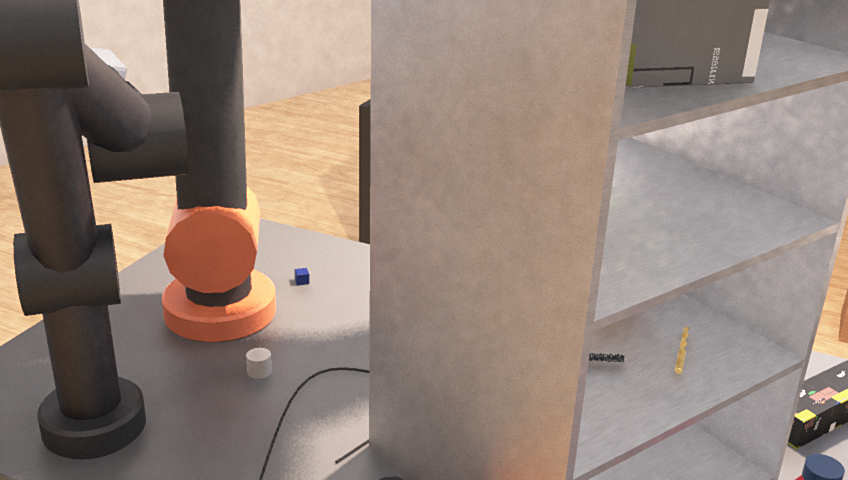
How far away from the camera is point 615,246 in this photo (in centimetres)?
74.2

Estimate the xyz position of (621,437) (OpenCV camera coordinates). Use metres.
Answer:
(0.160, 0.160, 0.749)

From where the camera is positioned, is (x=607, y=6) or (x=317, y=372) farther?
(x=317, y=372)

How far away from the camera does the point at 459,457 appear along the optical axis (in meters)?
0.815

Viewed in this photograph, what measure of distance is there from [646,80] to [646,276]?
5.84 inches

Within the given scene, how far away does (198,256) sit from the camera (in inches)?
42.40

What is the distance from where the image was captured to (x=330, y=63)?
4.276 meters

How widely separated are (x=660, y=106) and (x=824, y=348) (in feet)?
6.837

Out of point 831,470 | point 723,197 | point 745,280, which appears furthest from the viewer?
point 745,280

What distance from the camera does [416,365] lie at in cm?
83.8

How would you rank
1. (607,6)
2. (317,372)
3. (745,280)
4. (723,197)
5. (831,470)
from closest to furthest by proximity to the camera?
(607,6)
(831,470)
(723,197)
(745,280)
(317,372)

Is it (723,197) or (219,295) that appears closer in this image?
(723,197)

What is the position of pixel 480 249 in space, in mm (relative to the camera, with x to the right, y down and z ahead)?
(44, 7, 713)

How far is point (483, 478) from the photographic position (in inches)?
31.12

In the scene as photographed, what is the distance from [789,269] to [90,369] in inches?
26.44

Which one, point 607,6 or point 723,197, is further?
point 723,197

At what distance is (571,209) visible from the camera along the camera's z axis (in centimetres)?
61.6

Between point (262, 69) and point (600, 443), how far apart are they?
3511 millimetres

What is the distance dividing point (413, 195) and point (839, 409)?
1.810 ft

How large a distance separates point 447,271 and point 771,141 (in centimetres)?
32.3

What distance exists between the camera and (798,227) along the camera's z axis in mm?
784

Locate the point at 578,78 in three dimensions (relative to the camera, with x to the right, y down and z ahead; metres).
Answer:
(0.097, -0.101, 0.581)

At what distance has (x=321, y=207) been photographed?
3147mm
